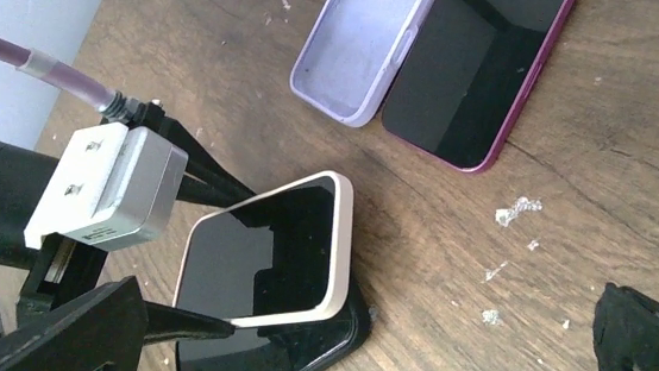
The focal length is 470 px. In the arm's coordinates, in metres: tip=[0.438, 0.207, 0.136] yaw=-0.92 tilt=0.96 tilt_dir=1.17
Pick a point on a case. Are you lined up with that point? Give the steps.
Case: at (378, 1)
Going straight down, the gripper lands at: (548, 316)
Error right in the picture ≈ -0.077 m
Error up in the picture ≈ 0.182 m
Picture right, in the arm's axes = (cos(yaw), sin(yaw)) = (cos(-0.92), sin(-0.92)) = (0.606, -0.796)
Picture up, in the arm's axes = (-sin(yaw), cos(yaw)) = (0.796, 0.606)
Move = error right × picture right + error up × picture up = -0.077 × (0.606, -0.796) + 0.182 × (0.796, 0.606) = (0.098, 0.172) m
New position = tip + move = (0.438, 0.207) + (0.098, 0.172) = (0.536, 0.379) m
Length of the move = √(0.098² + 0.172²) = 0.198 m
Lined up (within 0.02 m)? 0.198 ≥ 0.02, so no
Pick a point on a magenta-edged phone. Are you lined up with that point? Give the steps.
Magenta-edged phone: at (489, 29)
Going straight down, the gripper lands at: (548, 316)
Error right in the picture ≈ -0.008 m
Error up in the picture ≈ 0.132 m
Picture right, in the arm's axes = (cos(yaw), sin(yaw)) = (cos(-0.92), sin(-0.92)) = (0.606, -0.796)
Picture up, in the arm's axes = (-sin(yaw), cos(yaw)) = (0.796, 0.606)
Move = error right × picture right + error up × picture up = -0.008 × (0.606, -0.796) + 0.132 × (0.796, 0.606) = (0.100, 0.086) m
New position = tip + move = (0.438, 0.207) + (0.100, 0.086) = (0.538, 0.293) m
Length of the move = √(0.100² + 0.086²) = 0.132 m
Lined up (within 0.02 m)? 0.132 ≥ 0.02, so no
